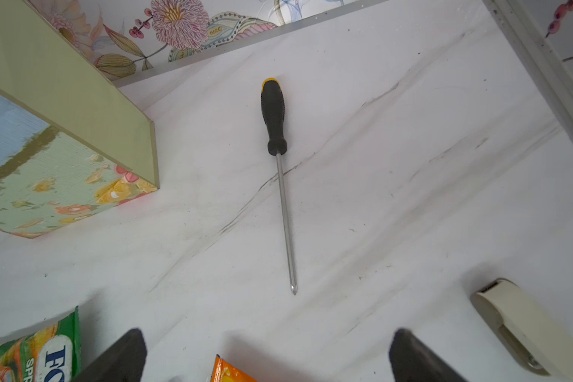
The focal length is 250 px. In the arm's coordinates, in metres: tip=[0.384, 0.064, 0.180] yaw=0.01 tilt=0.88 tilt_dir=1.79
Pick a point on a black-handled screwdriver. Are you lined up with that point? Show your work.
Black-handled screwdriver: at (273, 101)
Spot straight below the gripper: (303, 323)
Gap right in the image ≈ -0.020 m
Gap up in the image ≈ 0.232 m
Image right, in the arm's axes = (cos(yaw), sin(yaw)) = (cos(0.01), sin(0.01)) = (1.000, 0.010)
Image up, in the arm's axes = (-sin(yaw), cos(yaw)) = (-0.010, 1.000)
Move = gap right * image right + gap up * image up = -0.020 * (1.000, 0.010) + 0.232 * (-0.010, 1.000) = (-0.022, 0.232) m
Goal = tip + move = (0.384, 0.064) + (-0.022, 0.232) = (0.362, 0.296) m
Length of the move = sqrt((-0.022)^2 + 0.232^2) = 0.233 m
Lined up (within 0.02 m)? 0.233 >= 0.02, so no
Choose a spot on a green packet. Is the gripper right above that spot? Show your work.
Green packet: at (22, 372)
Spot straight below the gripper: (303, 323)
Gap right in the image ≈ -0.295 m
Gap up in the image ≈ -0.044 m
Image right, in the arm's axes = (cos(yaw), sin(yaw)) = (cos(0.01), sin(0.01)) = (1.000, 0.010)
Image up, in the arm's axes = (-sin(yaw), cos(yaw)) = (-0.010, 1.000)
Move = gap right * image right + gap up * image up = -0.295 * (1.000, 0.010) + (-0.044) * (-0.010, 1.000) = (-0.295, -0.047) m
Goal = tip + move = (0.384, 0.064) + (-0.295, -0.047) = (0.089, 0.017) m
Length of the move = sqrt((-0.295)^2 + (-0.047)^2) = 0.299 m
Lined up (within 0.02 m)? 0.299 >= 0.02, so no
